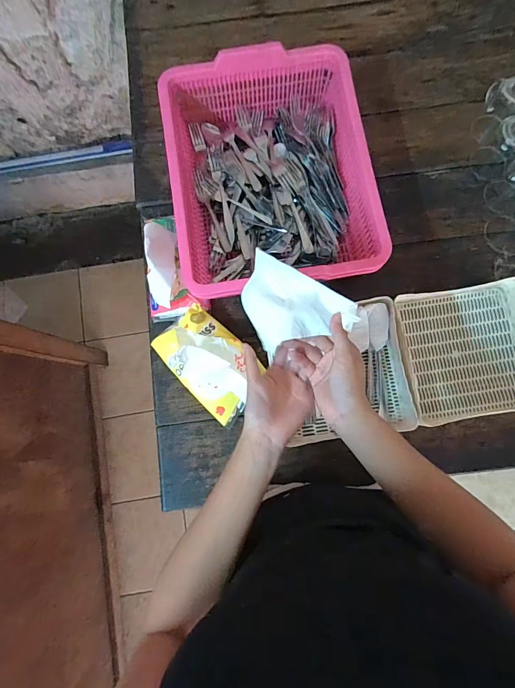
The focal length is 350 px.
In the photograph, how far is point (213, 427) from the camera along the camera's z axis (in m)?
0.600

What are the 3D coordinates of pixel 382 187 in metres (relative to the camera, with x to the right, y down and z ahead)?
(0.232, -0.291, 0.658)

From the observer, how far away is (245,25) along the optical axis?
2.417 ft

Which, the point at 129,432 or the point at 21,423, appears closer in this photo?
the point at 21,423

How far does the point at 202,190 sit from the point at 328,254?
251 mm

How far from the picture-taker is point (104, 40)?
91.8 cm

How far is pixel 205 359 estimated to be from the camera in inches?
22.14

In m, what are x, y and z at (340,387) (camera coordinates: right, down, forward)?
(0.088, 0.045, 0.372)

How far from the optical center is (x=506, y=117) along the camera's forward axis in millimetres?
605

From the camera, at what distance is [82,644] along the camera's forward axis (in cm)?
86.4

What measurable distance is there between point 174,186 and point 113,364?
947 millimetres

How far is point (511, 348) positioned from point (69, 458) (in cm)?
110.7

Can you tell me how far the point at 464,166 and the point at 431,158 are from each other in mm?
62

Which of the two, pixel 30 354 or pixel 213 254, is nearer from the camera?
pixel 213 254

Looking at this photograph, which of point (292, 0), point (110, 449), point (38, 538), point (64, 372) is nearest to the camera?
point (292, 0)

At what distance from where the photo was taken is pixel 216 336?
1.925 feet

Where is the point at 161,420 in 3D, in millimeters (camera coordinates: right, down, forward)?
(-165, 131, 608)

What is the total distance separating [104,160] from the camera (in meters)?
1.257

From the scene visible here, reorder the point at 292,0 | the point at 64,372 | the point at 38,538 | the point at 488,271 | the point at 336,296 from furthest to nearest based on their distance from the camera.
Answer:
1. the point at 64,372
2. the point at 38,538
3. the point at 292,0
4. the point at 488,271
5. the point at 336,296

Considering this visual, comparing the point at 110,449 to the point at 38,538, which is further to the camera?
the point at 110,449

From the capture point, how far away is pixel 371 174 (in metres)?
0.537

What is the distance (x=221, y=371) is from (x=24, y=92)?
42.32 inches

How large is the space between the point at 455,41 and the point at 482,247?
1.391 feet
